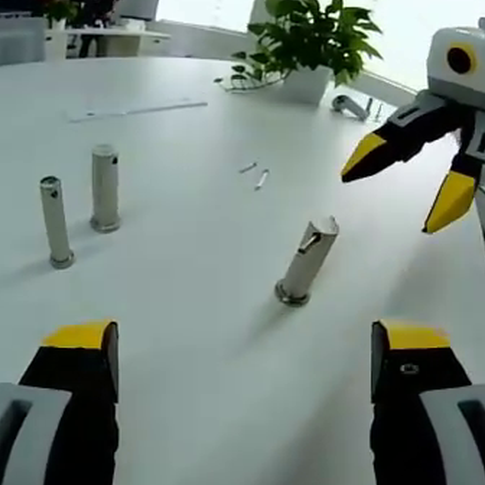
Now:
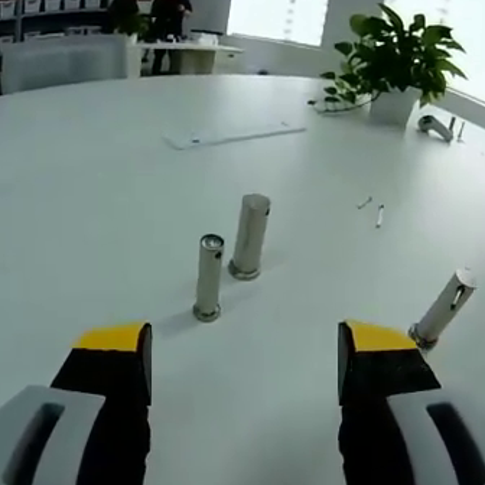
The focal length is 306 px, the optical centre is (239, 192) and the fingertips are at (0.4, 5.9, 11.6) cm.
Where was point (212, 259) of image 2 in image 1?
[51, 199]
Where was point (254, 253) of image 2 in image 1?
[110, 204]
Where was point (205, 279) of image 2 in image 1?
[50, 221]
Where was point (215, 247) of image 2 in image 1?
[51, 186]
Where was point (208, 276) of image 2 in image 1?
[51, 217]
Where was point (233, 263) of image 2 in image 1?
[94, 217]
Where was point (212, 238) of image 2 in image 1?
[50, 180]
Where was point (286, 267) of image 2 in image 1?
[149, 222]
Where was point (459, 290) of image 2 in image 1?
[313, 237]
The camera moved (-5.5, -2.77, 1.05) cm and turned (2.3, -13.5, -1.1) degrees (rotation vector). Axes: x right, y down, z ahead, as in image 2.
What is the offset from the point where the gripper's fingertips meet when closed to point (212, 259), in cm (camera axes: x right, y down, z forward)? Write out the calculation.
Match in image 1: (51, 199)
Lens distortion: too large to triangulate
Depth by eye ≈ 16.3 cm
Right of the camera = (x - centre x) * depth / focal length = (212 - 239) * 16.3 / 306 = -1.4 cm
Down from the camera = (y - centre y) * depth / focal length = (259 - 192) * 16.3 / 306 = 3.6 cm
From the fingertips = (right, down, depth) - fingertips = (-1.4, 3.6, 16.3) - (0.4, 5.9, 11.6) = (-1.8, -2.3, 4.7) cm
If I closed now, would that point be between the fingertips? no
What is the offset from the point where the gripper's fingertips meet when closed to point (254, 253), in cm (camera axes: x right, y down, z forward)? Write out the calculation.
Match in image 1: (110, 204)
Lens distortion: too large to triangulate
Depth by eye ≈ 21.9 cm
Right of the camera = (x - centre x) * depth / focal length = (254 - 239) * 21.9 / 306 = 1.1 cm
Down from the camera = (y - centre y) * depth / focal length = (253 - 192) * 21.9 / 306 = 4.4 cm
From the fingertips = (right, down, depth) - fingertips = (1.1, 4.4, 21.9) - (0.4, 5.9, 11.6) = (0.7, -1.5, 10.3) cm
If I closed now, would that point be between the fingertips? no
